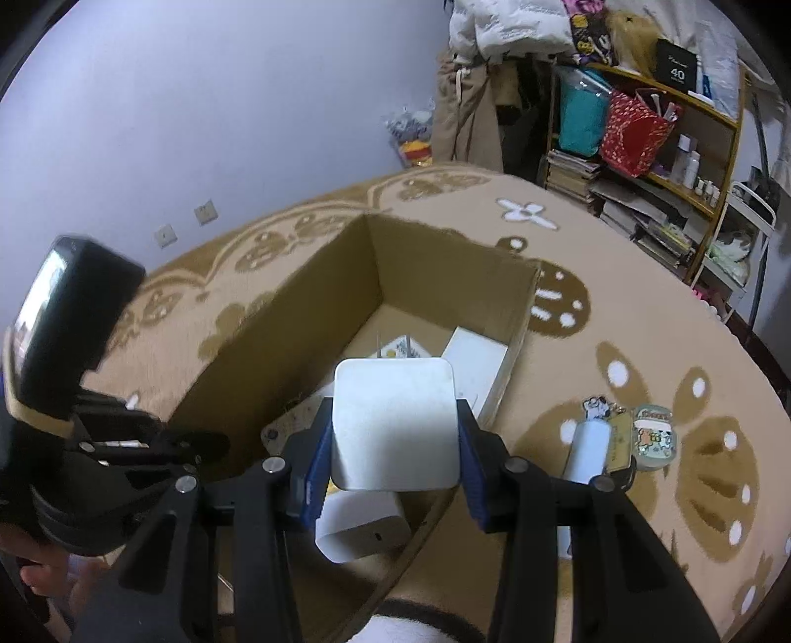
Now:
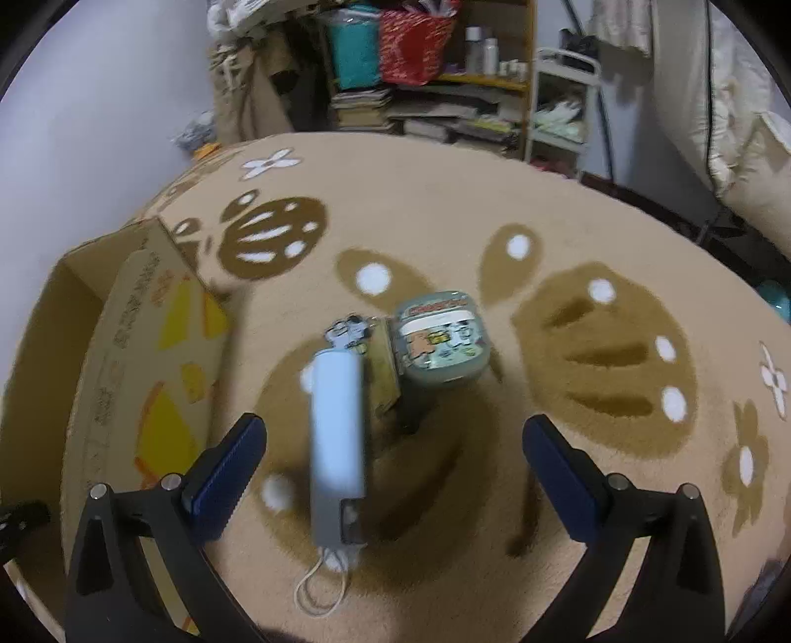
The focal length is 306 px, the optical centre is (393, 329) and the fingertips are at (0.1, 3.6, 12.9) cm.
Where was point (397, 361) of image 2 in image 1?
[633, 444]
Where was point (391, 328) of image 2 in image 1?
[634, 420]
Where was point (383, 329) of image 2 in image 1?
[631, 419]
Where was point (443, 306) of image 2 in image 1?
[661, 417]
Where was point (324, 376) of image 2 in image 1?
[592, 438]
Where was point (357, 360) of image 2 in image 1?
[610, 433]
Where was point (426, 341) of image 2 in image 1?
[649, 437]
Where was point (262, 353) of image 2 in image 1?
[533, 396]
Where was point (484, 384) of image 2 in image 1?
[658, 475]
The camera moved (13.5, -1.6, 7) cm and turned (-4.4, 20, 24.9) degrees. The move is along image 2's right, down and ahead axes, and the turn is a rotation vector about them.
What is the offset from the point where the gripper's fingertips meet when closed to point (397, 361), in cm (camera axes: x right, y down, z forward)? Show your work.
Same point in image 1: (633, 444)
Lens distortion: too large to triangulate
Depth ≈ 16.9 cm
Right of the camera = (x − centre x) × depth ÷ focal length = (397 − 393) × 16.9 ÷ 306 = 0.2 cm
Down from the camera = (y − centre y) × depth ÷ focal length = (361 − 329) × 16.9 ÷ 306 = 1.8 cm
Offset = (right, down, depth) − fingertips = (0.2, 1.8, 16.9) − (0.1, 3.6, 12.9) = (0.1, -1.8, 4.0) cm
Would the fingertips close on that exact spot? no
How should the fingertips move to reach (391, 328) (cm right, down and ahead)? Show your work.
Same point in image 1: (634, 420)
Lens distortion: too large to triangulate
Depth ≈ 18.3 cm
Right of the camera = (x − centre x) × depth ÷ focal length = (391 − 393) × 18.3 ÷ 306 = -0.1 cm
Down from the camera = (y − centre y) × depth ÷ focal length = (328 − 329) × 18.3 ÷ 306 = -0.1 cm
Offset = (right, down, depth) − fingertips = (-0.1, -0.1, 18.3) − (0.1, 3.6, 12.9) = (-0.2, -3.7, 5.4) cm
Would the fingertips close on that exact spot? no
